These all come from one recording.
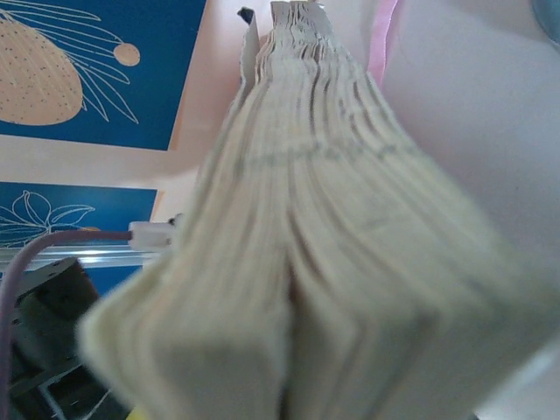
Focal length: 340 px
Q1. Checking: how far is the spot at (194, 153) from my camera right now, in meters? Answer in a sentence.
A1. It's about 0.683 m away.

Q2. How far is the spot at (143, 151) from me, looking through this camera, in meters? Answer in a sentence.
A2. The camera is 0.649 m from the spot at (143, 151).

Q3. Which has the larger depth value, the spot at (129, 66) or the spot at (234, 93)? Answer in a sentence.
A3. The spot at (234, 93) is the farther one.

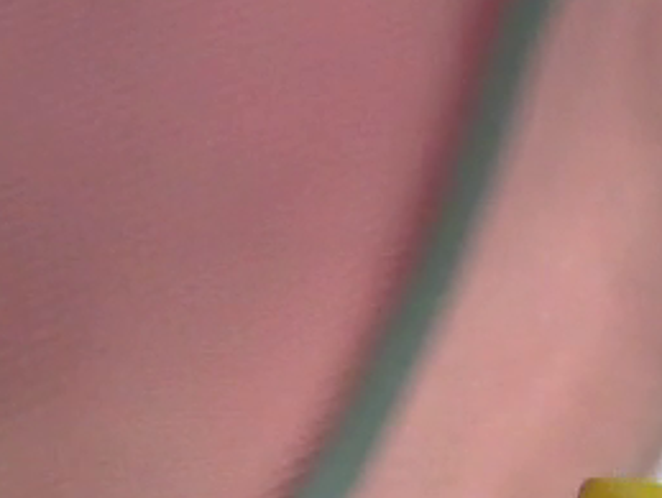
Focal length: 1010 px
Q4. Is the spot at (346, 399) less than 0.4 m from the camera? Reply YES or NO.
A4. YES.

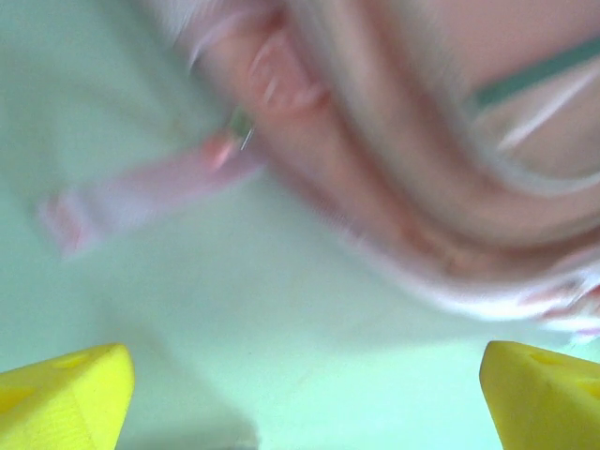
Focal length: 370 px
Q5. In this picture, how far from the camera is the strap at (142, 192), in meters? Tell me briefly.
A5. 0.184 m.

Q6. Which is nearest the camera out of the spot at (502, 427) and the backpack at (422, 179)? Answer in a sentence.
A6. The nearer one is the spot at (502, 427).

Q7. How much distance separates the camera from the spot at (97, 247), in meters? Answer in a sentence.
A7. It's about 0.177 m away.

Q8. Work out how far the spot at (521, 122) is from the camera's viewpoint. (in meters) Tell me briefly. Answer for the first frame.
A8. Roughly 0.227 m.

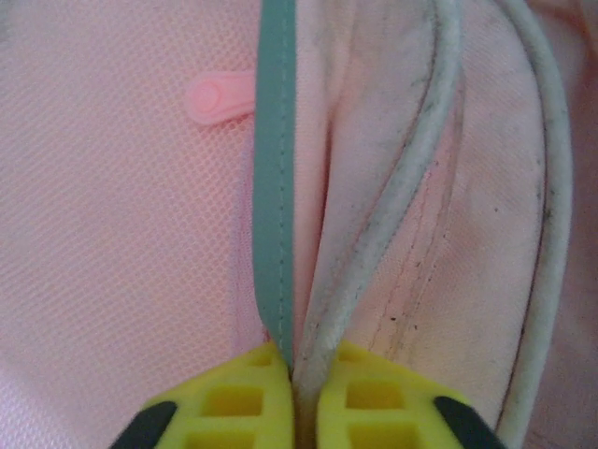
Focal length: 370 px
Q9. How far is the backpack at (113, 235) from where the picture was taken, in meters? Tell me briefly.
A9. Close to 0.111 m.

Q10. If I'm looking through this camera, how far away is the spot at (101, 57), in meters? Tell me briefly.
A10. 0.113 m.

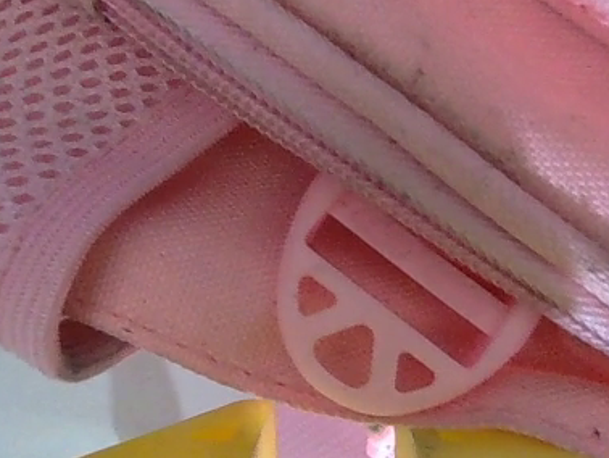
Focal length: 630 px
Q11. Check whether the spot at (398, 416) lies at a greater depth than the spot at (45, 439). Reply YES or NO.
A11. NO.

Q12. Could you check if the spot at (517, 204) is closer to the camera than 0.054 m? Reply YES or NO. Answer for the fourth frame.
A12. NO.

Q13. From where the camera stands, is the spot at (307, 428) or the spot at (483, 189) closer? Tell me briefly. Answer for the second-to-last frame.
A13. Looks like the spot at (307, 428).

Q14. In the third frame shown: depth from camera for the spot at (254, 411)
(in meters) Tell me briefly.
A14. Roughly 0.195 m.

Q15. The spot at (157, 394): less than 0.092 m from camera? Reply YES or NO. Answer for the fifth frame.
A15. NO.

